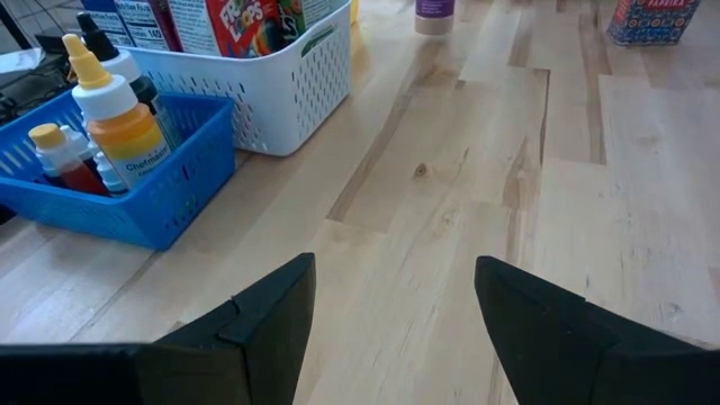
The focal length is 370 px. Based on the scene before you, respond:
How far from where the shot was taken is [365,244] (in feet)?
0.74

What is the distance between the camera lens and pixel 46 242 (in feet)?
0.81

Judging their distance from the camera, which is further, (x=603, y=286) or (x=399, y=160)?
(x=399, y=160)

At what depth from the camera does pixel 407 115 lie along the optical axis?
332 mm

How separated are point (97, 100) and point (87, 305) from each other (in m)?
0.12

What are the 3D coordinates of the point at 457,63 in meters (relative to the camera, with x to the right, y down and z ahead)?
(0.104, -0.158, 0.402)

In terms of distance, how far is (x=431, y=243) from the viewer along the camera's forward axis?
0.733ft

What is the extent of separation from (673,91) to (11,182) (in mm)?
512

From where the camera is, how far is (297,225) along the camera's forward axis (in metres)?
0.24

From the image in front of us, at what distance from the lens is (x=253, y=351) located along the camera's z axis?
0.06m

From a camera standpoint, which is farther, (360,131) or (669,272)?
(360,131)

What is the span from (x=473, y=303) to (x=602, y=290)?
6.9 cm

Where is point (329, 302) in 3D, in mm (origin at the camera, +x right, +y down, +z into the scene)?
(-19, 52, 199)

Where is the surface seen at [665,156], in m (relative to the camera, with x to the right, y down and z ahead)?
(0.223, -0.036, 0.265)

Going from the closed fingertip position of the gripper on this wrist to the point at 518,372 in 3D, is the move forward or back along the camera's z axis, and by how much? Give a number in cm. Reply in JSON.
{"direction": "back", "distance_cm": 2.7}

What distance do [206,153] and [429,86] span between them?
232 mm

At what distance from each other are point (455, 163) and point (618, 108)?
16.6 cm

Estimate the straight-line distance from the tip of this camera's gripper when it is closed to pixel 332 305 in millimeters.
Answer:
99

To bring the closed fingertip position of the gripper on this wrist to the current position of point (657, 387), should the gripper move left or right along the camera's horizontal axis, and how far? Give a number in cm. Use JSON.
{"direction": "right", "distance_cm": 2.9}

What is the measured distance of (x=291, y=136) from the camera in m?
0.28

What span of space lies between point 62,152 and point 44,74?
3376 millimetres

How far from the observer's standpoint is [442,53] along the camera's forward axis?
425 millimetres

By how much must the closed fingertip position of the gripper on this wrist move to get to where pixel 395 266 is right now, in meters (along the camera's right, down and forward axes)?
(0.009, 0.016, 0.104)

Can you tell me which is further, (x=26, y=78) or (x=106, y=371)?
(x=26, y=78)

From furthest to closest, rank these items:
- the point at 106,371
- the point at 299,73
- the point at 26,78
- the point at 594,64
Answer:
the point at 26,78, the point at 594,64, the point at 299,73, the point at 106,371

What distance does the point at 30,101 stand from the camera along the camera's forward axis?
2.40 m

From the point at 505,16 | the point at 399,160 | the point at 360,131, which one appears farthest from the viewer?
the point at 505,16
